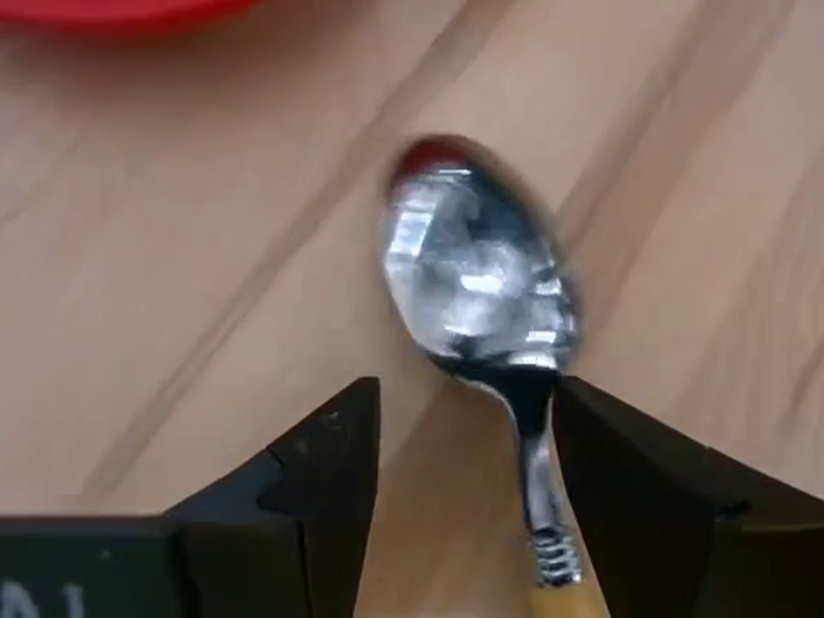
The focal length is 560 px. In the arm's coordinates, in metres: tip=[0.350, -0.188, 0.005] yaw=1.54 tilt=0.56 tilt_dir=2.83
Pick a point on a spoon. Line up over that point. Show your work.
Spoon: pixel (483, 294)
Going straight down, the gripper lands at: (459, 411)
Gap right in the image ≈ 0.003 m
Gap up in the image ≈ 0.023 m
Image right, in the arm's axes = (cos(yaw), sin(yaw)) = (cos(1.54), sin(1.54)) = (0.031, 1.000)
Image up, in the arm's axes = (-sin(yaw), cos(yaw)) = (-1.000, 0.031)
Move = gap right · image right + gap up · image up = 0.003 · (0.031, 1.000) + 0.023 · (-1.000, 0.031) = (-0.023, 0.004) m
Goal = tip + move = (0.350, -0.188) + (-0.023, 0.004) = (0.327, -0.184) m
Length of the move = √((-0.023)² + 0.004²) = 0.023 m
Lined up already (within 0.02 m)? 0.023 ≥ 0.02, so no
